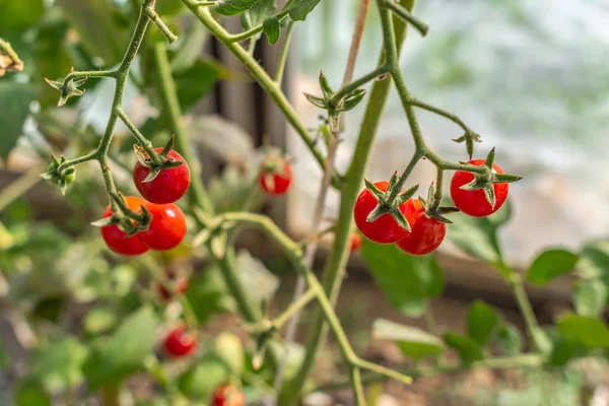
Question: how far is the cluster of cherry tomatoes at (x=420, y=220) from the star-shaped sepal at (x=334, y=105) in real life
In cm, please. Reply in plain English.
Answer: Taking depth into account, the star-shaped sepal at (x=334, y=105) and the cluster of cherry tomatoes at (x=420, y=220) are 6.3 centimetres apart.

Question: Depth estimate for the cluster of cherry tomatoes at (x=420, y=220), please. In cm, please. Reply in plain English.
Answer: Along the camera's viewing axis, the cluster of cherry tomatoes at (x=420, y=220) is 34.3 centimetres out.

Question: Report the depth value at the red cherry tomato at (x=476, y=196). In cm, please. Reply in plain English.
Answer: The red cherry tomato at (x=476, y=196) is at a depth of 32.8 centimetres.

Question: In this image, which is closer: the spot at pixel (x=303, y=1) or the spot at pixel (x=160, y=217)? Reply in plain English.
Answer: Depth-wise, of the spot at pixel (x=303, y=1) and the spot at pixel (x=160, y=217), the nearer is the spot at pixel (x=303, y=1).

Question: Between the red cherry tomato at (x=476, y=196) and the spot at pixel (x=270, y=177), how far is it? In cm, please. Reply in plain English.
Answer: The segment joining the spot at pixel (x=270, y=177) and the red cherry tomato at (x=476, y=196) has a length of 20.6 centimetres.

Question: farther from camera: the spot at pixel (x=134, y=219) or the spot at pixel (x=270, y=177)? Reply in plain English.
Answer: From the camera's viewpoint, the farther of the spot at pixel (x=134, y=219) and the spot at pixel (x=270, y=177) is the spot at pixel (x=270, y=177).

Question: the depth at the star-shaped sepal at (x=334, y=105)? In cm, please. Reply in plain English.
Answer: From where the picture was taken, the star-shaped sepal at (x=334, y=105) is about 31.9 centimetres away.

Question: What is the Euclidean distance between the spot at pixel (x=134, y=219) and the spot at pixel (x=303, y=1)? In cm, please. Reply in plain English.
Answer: The distance of the spot at pixel (x=134, y=219) from the spot at pixel (x=303, y=1) is about 12.2 centimetres.

